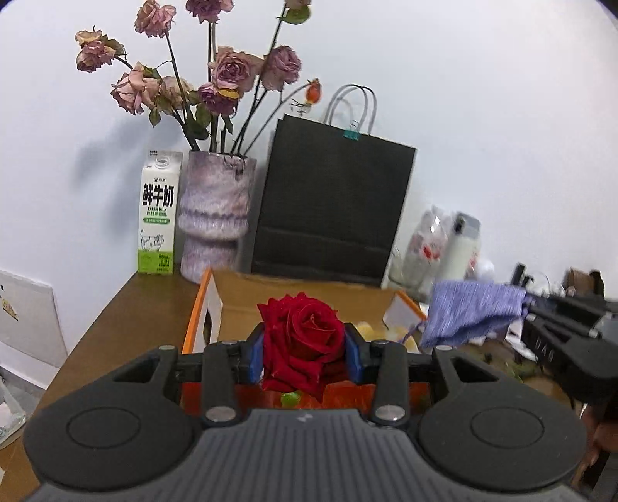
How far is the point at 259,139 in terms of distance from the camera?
0.541 meters

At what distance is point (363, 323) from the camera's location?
1.647ft

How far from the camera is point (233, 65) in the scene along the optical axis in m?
0.306

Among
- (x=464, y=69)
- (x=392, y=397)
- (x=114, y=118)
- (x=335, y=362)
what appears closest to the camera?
(x=392, y=397)

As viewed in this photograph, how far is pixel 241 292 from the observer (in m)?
0.445

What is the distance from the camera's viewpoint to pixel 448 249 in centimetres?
54.5

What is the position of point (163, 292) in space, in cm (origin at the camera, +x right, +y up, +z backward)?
(-24.8, -5.8, -45.9)

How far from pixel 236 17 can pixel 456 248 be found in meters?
0.670

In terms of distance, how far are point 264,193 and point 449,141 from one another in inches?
18.10

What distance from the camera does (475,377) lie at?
0.077 m

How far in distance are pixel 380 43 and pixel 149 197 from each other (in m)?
0.576

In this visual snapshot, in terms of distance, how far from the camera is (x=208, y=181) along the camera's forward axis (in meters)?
0.439

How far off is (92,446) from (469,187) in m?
0.787

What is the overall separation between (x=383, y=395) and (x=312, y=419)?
22 mm

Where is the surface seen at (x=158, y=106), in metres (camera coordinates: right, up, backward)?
(-0.222, 0.229, -0.349)

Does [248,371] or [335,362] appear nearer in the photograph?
[248,371]

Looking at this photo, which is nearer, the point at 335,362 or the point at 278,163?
the point at 335,362

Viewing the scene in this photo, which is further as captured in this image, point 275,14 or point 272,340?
point 275,14

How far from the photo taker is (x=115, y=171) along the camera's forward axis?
517 millimetres

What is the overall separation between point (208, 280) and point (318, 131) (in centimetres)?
30.7

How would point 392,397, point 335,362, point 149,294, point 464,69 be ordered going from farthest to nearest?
point 464,69 → point 149,294 → point 335,362 → point 392,397

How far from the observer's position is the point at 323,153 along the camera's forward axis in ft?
1.562

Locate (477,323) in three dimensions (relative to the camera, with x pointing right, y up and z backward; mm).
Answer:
(121, -46, -174)
